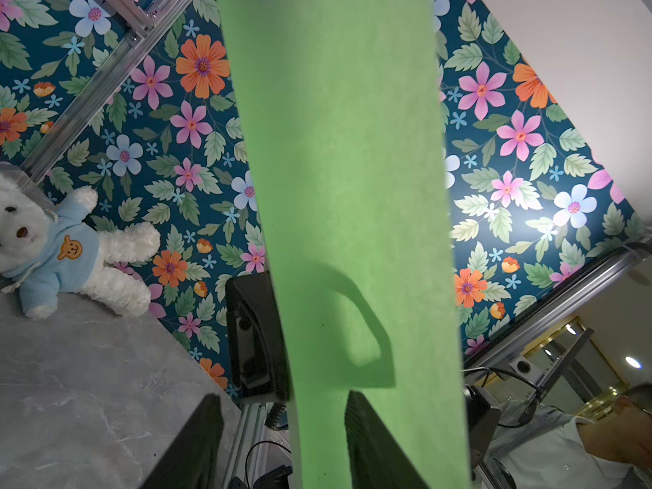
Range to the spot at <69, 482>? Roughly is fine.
13 inches

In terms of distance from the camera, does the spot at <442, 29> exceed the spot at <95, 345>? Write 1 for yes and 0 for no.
1

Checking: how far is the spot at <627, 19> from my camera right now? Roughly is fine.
25 inches

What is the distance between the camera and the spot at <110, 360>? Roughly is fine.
18 inches

